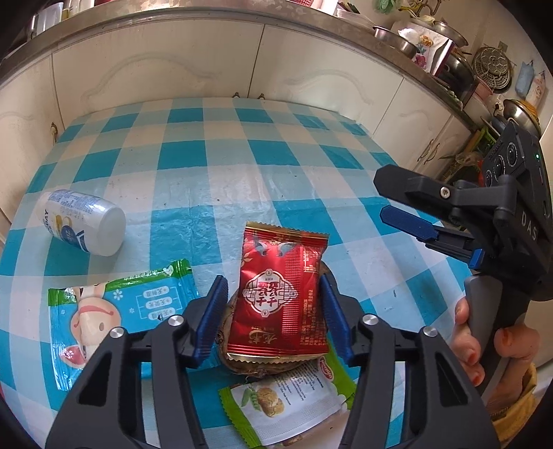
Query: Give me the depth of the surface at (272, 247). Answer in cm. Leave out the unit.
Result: 12.3
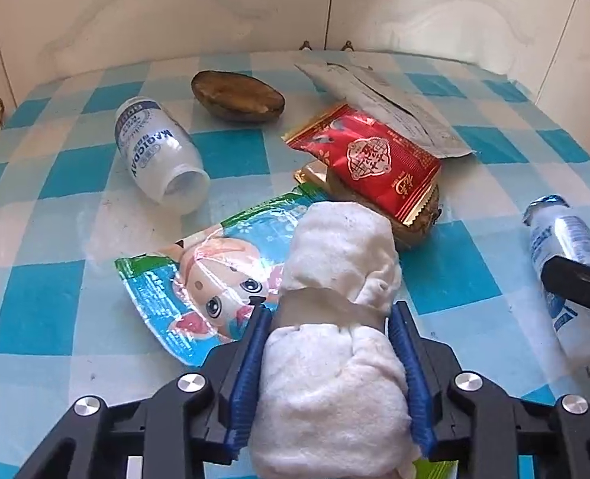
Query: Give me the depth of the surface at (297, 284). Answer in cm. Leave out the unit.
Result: 11.9
